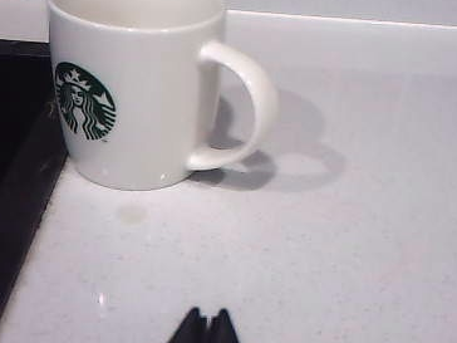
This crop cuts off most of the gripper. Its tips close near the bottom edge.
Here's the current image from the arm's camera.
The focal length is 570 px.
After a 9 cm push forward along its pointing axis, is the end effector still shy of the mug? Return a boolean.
True
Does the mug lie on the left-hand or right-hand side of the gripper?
Left.
